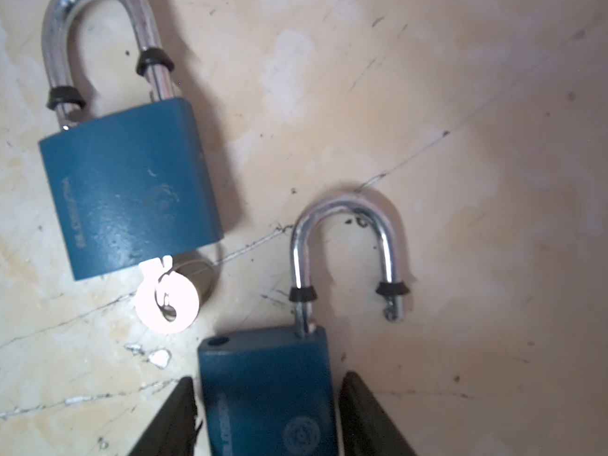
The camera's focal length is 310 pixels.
In 3D, how far are the fingertips from the small padlock at (268,410)?
Answer: 8mm
